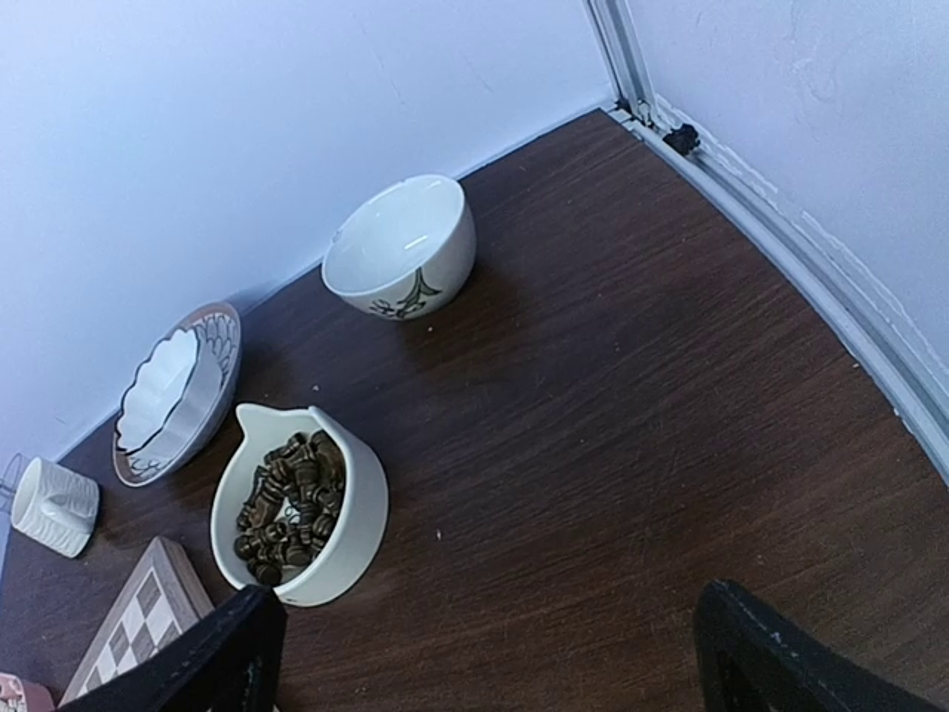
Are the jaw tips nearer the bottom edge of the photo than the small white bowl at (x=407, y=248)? yes
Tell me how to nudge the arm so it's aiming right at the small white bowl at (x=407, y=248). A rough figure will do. left: 6 centimeters; up: 1 centimeter
